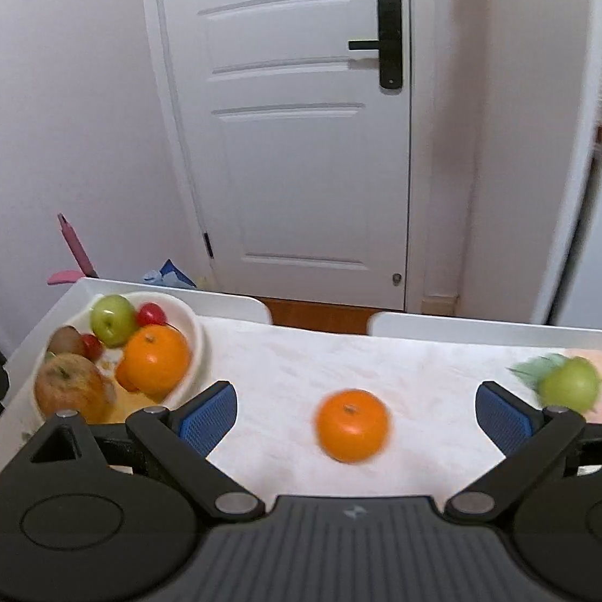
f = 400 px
If a detector's box slid from the small red fruit located at (151, 313) onto the orange located at (352, 423) by mistake, did it slide right or left?
right
If a loop walks image rows from top to bottom, which of the orange located at (352, 423) or the green apple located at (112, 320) does it hit last?
the orange
In standard image pixel coordinates, would the check x(the orange located at (352, 423)) < x(the green apple) pass?
no
Which half of a mirrored copy of this photo contains the green apple, right or left?
right
